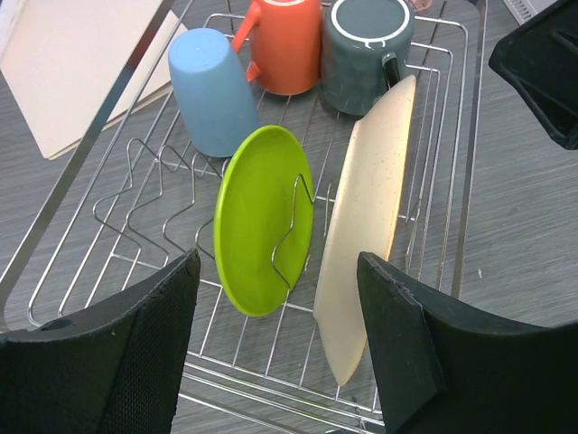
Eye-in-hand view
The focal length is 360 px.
Q1. If I widen the canvas only on the side where the light blue mug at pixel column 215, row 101 lies relative to the gripper, do I extend the right or left edge?
A1. Left.

Q2. In the camera's view, shifting the gripper which way, right or left, would widen the sideways gap to the light blue mug?
A2. Right.

